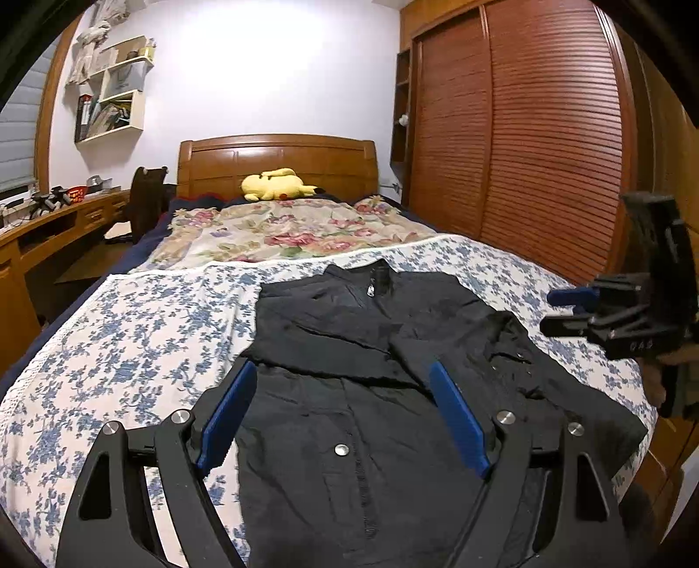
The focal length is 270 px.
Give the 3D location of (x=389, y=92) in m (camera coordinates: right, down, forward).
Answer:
(0.356, -1.566, 1.642)

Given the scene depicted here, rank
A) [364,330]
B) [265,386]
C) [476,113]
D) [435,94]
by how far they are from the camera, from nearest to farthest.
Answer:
[265,386], [364,330], [476,113], [435,94]

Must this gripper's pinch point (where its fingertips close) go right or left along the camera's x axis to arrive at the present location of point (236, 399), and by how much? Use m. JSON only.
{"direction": "left", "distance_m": 0.041}

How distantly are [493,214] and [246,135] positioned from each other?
62.23 inches

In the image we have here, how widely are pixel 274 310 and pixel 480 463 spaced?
16.43 inches

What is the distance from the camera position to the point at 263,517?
0.484 feet

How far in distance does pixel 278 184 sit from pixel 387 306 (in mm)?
1264

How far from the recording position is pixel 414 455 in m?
0.23

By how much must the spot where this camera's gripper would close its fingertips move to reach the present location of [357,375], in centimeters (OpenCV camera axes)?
(1.9, 6.9, 21.5)

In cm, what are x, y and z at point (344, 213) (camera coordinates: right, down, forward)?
(0.4, -44.1, 141.1)

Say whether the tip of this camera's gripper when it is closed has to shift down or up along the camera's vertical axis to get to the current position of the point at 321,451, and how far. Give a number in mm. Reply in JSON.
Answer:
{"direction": "down", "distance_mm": 117}

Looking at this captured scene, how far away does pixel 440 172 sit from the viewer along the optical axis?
4.266 ft

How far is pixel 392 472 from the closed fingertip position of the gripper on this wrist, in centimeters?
15.8

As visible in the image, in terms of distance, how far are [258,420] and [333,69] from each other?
7.078 feet

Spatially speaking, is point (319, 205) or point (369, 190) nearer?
point (319, 205)

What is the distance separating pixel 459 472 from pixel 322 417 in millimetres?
158

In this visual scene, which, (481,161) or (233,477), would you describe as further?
(481,161)

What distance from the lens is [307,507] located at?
17.4 centimetres

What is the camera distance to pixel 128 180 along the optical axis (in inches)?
53.10

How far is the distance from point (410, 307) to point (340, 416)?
1.021 feet

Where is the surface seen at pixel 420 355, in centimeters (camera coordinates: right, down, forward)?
(10.4, 8.0, 35.3)

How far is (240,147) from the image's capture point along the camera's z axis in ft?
4.94

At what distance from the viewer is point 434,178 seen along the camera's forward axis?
4.453 feet

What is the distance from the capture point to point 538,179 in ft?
2.42

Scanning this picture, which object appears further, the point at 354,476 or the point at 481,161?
the point at 481,161

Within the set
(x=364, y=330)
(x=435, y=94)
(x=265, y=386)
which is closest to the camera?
(x=265, y=386)

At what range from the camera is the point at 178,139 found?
1370 mm
